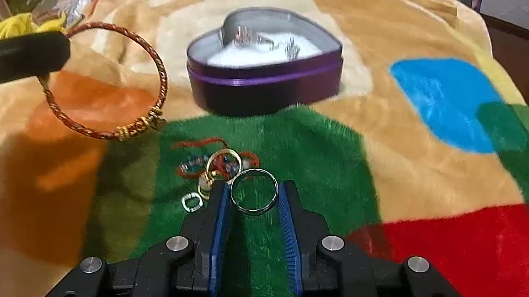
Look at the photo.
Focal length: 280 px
> Estimate depth: the patchwork fleece blanket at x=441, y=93.
A) 0.17 m
B) 0.04 m
C) 0.09 m
A) 0.17 m
> Between the patchwork fleece blanket and the tin at x=265, y=70, what's the distance?
A) 0.13 m
B) 0.06 m
C) 0.20 m
D) 0.09 m
A) 0.13 m
> How about the tin, does it exceed 0.2 m across?
A) Yes
B) No
B) No
